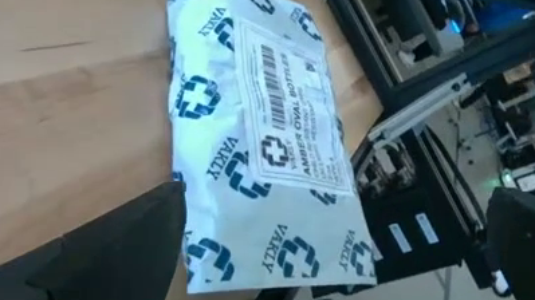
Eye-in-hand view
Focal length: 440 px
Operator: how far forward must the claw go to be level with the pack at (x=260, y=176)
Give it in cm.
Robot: 10.0 centimetres.
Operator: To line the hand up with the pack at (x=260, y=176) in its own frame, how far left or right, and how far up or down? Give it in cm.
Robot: 2.9 centimetres to the left and 4.2 centimetres down.
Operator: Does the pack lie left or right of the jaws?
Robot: Left.
